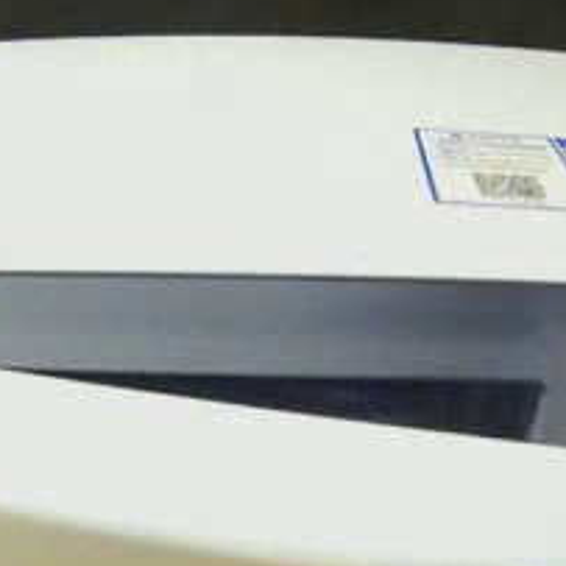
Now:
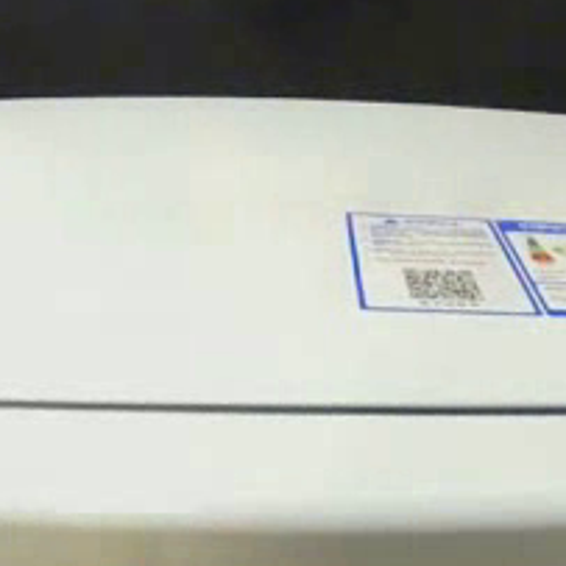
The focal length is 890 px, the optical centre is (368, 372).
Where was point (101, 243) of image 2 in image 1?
[186, 152]
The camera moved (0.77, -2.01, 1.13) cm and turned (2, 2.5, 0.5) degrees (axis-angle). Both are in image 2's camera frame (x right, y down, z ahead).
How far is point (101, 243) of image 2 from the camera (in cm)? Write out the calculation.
Same point in image 1: (186, 152)
Lens distortion: too large to triangulate
Depth by eye ≈ 20.5 cm
